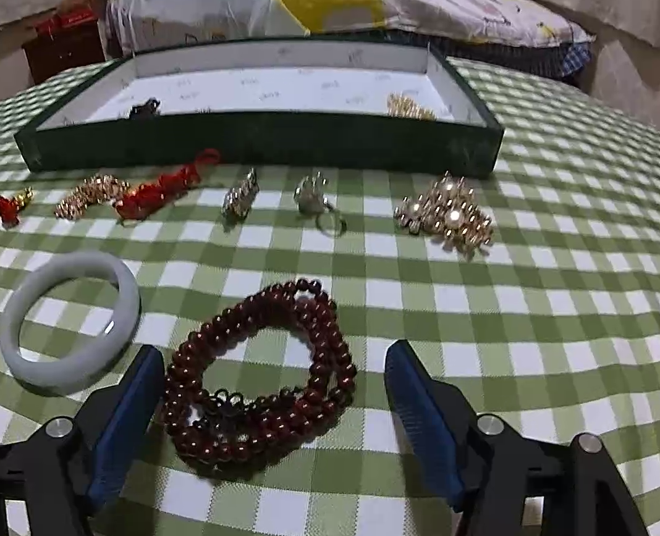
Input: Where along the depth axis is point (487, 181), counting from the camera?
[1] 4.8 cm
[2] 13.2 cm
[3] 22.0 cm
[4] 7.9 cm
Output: 3
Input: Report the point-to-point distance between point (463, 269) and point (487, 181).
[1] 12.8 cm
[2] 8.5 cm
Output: 2
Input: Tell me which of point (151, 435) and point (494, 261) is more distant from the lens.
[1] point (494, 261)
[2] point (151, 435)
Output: 1
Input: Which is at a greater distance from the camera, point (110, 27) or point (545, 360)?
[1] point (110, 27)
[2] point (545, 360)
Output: 1
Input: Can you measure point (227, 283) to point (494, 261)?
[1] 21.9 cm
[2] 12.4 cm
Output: 2
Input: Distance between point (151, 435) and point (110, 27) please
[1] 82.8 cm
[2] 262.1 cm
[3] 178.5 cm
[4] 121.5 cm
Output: 2
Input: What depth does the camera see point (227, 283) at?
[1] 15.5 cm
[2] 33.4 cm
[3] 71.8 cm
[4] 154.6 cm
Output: 1
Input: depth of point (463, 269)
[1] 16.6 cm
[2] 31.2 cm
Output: 1
